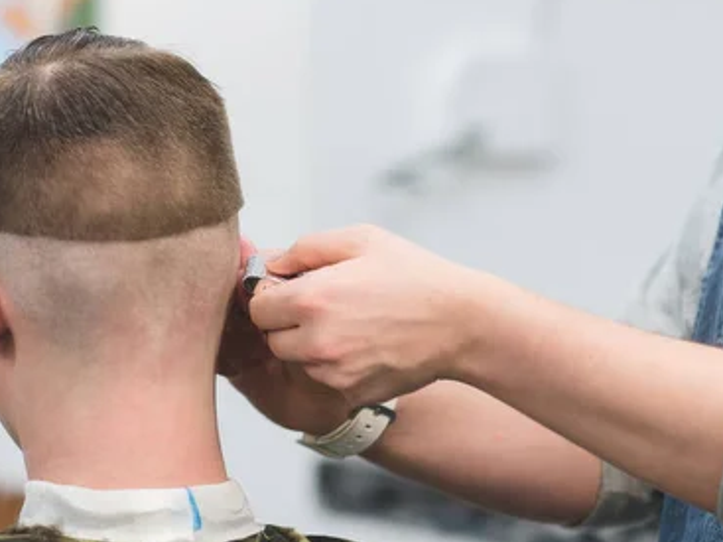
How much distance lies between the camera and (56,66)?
1376 millimetres

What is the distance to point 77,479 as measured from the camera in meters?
1.33

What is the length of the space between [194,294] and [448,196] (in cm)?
134

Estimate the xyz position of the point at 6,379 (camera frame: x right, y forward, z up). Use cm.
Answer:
(-34, 139, -11)

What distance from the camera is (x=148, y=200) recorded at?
4.41ft

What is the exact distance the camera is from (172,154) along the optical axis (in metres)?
1.37

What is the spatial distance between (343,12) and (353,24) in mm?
34

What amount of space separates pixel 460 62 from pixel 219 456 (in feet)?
4.55

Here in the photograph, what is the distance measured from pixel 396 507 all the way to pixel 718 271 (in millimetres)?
1270

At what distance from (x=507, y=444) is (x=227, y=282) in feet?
1.47

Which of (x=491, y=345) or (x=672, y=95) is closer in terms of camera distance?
(x=491, y=345)

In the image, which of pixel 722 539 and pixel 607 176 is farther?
pixel 607 176

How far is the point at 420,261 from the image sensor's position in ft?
4.23

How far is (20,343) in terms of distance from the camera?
1.37 meters

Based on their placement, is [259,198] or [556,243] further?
[259,198]

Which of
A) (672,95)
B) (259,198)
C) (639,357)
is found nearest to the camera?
(639,357)

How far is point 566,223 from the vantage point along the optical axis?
8.32 ft

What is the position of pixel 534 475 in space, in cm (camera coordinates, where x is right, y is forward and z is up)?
(20, 170, -24)

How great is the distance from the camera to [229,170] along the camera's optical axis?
142cm

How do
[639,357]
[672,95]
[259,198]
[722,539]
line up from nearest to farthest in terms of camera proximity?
[639,357] → [722,539] → [672,95] → [259,198]

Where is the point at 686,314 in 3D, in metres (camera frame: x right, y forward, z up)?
(0.38, 1.71, -0.05)

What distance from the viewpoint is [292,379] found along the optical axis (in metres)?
1.57

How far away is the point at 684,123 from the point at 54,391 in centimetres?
134
